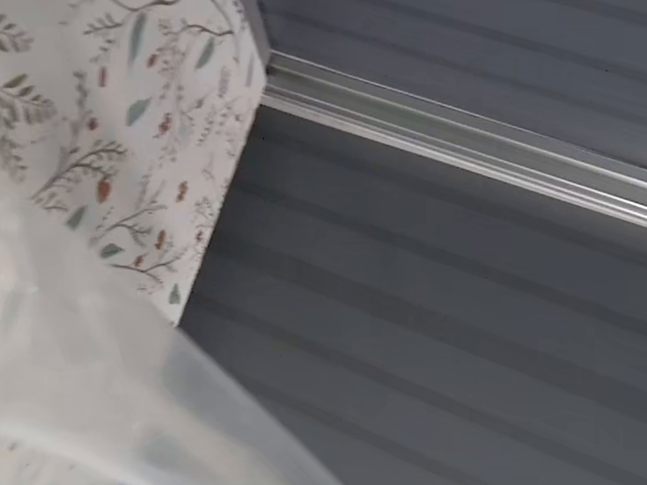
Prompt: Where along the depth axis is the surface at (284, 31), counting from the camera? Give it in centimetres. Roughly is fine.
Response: Around 59 centimetres

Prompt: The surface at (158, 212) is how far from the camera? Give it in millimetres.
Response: Around 432 millimetres

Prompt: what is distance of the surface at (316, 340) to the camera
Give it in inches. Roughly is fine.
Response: Around 24 inches

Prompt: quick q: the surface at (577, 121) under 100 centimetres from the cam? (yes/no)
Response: Yes

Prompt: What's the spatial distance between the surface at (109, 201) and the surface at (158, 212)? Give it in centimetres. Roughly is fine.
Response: Around 8 centimetres

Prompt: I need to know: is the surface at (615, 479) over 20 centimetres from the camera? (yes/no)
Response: Yes

